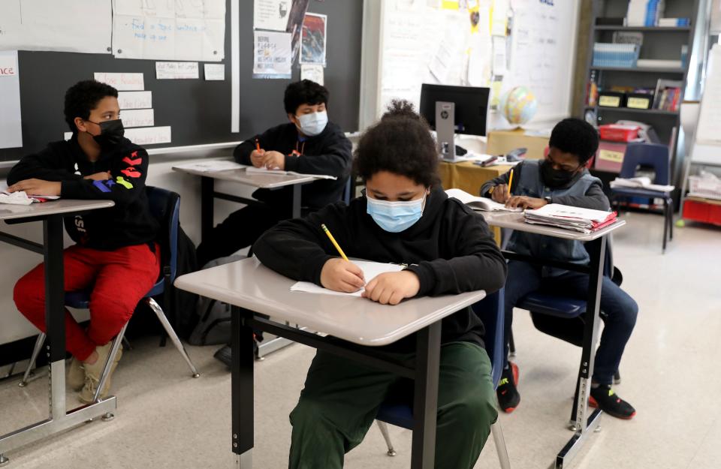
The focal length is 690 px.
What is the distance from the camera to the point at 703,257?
4.91 m

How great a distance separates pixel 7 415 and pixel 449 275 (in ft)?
5.90

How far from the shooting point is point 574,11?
22.4 feet

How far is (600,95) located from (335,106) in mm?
3688

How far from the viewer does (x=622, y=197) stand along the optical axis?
644cm

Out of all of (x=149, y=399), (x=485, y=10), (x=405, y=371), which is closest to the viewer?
(x=405, y=371)

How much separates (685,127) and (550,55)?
1.37m

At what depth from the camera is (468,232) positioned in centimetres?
164

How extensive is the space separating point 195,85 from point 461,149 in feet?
5.87

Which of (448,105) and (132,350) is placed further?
(448,105)

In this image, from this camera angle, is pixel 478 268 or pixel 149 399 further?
pixel 149 399

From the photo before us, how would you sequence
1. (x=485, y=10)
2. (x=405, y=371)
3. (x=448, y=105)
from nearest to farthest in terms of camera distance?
(x=405, y=371), (x=448, y=105), (x=485, y=10)

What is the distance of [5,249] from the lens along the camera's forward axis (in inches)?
107

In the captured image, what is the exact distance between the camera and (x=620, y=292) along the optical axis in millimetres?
2484

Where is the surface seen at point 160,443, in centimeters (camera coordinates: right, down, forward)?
(-65, 68, 226)

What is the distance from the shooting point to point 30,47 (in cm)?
260

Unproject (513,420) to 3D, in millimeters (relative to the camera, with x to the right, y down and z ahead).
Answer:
(553, 674, 2512)

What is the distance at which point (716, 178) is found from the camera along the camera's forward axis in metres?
5.89

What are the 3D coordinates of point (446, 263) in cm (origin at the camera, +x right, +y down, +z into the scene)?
(18, 6, 146)

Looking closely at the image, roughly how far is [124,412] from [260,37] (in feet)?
6.40

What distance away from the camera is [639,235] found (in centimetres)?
548

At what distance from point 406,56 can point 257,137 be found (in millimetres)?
1588

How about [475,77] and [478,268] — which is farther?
[475,77]
